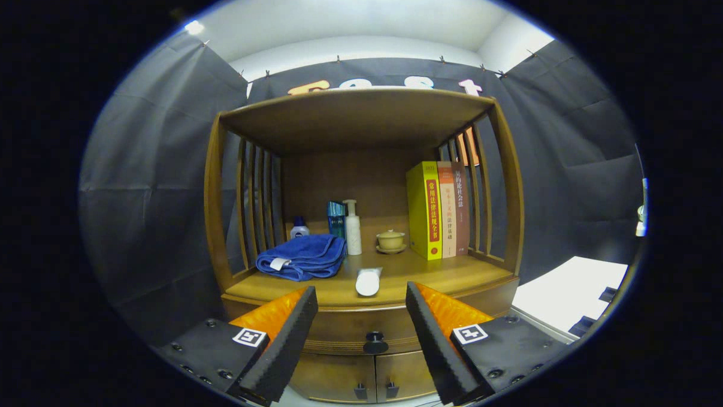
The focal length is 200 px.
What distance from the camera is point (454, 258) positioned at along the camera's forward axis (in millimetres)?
412

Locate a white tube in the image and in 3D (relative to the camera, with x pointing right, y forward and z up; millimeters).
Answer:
(368, 282), at (11, 270, -134)

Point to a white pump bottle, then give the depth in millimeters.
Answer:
[352,227], 562 millimeters

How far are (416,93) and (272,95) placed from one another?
92.3 cm

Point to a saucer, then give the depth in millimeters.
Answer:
(390, 252), 520 millimeters

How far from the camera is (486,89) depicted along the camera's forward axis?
840 mm

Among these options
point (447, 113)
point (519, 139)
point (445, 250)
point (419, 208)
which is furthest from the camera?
point (519, 139)

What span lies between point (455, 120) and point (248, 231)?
0.585 metres

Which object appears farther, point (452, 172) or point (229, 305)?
point (452, 172)

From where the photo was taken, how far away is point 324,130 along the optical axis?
0.446 metres

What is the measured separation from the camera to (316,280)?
0.346 metres

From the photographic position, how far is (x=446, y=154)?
0.588m

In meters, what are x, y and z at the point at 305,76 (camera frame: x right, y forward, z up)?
(-0.310, 0.843, 0.820)

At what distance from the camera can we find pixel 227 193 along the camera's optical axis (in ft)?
2.601

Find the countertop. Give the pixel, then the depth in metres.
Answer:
(429, 276), 0.329 metres

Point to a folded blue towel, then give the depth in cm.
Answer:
[302,256], 36.8 cm

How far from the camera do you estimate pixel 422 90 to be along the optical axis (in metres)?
0.289

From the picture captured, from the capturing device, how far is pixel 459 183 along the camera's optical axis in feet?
1.467

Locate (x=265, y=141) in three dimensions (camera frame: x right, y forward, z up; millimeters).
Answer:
(-252, 451, 189)

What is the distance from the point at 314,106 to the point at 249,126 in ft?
0.519

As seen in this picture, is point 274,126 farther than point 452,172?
No

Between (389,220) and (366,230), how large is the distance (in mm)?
80

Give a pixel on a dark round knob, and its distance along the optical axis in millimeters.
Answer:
(375, 343), 212 millimeters
